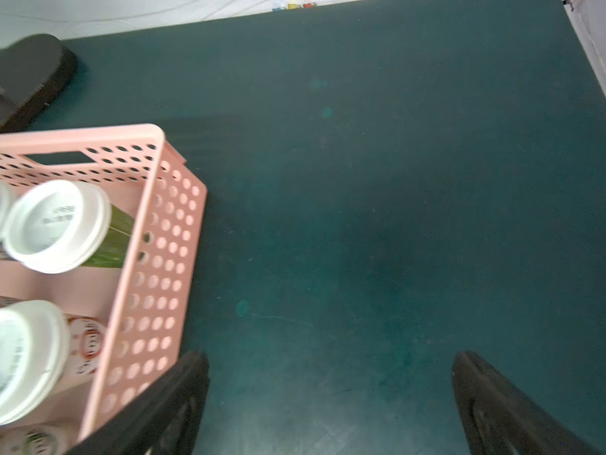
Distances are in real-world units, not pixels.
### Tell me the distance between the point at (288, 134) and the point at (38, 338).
I get 27 cm.

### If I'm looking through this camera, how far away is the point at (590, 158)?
Estimated at 23 cm.

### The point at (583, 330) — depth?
About 19 cm.

